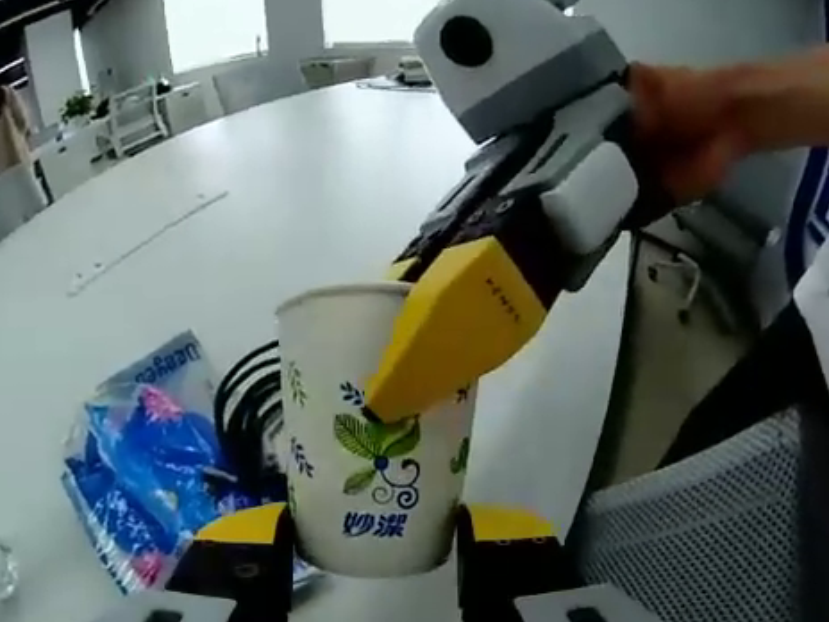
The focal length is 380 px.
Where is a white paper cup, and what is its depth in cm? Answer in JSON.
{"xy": [374, 488], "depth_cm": 9.5}
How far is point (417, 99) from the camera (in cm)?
103.5
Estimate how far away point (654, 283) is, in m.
1.74
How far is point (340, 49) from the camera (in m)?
2.17
